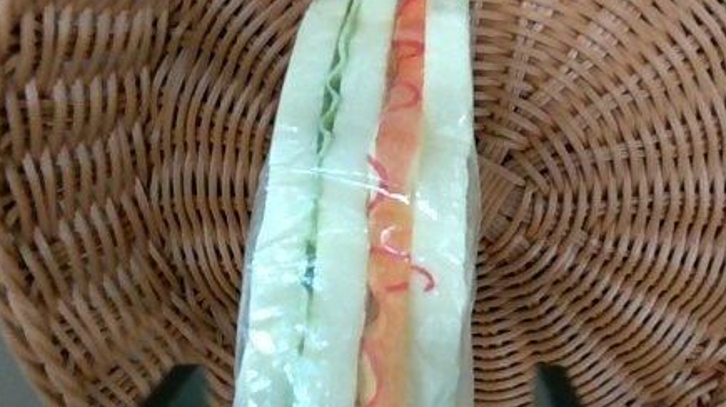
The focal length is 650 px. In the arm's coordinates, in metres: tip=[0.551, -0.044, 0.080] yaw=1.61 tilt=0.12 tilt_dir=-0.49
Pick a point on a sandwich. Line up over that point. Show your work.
Sandwich: pixel (368, 317)
Spot straight below the gripper: (373, 382)
Gap right in the image ~ 0.002 m
Gap up in the image ~ 0.027 m
Image right, in the arm's axes = (cos(yaw), sin(yaw)) = (cos(1.61), sin(1.61)) = (-0.039, 0.999)
Image up, in the arm's axes = (-sin(yaw), cos(yaw)) = (-0.999, -0.039)
Move = gap right * image right + gap up * image up = 0.002 * (-0.039, 0.999) + 0.027 * (-0.999, -0.039) = (-0.027, 0.001) m
New position = tip + move = (0.551, -0.044) + (-0.027, 0.001) = (0.524, -0.043) m
Length of the move = sqrt((-0.027)**2 + 0.001**2) = 0.027 m
Already lined up (within 0.02 m)? 0.027 >= 0.02, so no
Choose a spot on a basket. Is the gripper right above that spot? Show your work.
Basket: pixel (685, 100)
Spot straight below the gripper: (373, 382)
Gap right in the image ~ 0.093 m
Gap up in the image ~ 0.060 m
Image right, in the arm's axes = (cos(yaw), sin(yaw)) = (cos(1.61), sin(1.61)) = (-0.039, 0.999)
Image up, in the arm's axes = (-sin(yaw), cos(yaw)) = (-0.999, -0.039)
Move = gap right * image right + gap up * image up = 0.093 * (-0.039, 0.999) + 0.060 * (-0.999, -0.039) = (-0.064, 0.091) m
New position = tip + move = (0.551, -0.044) + (-0.064, 0.091) = (0.487, 0.047) m
Length of the move = sqrt((-0.064)**2 + 0.091**2) = 0.111 m
Lined up (within 0.02 m)? 0.111 >= 0.02, so no
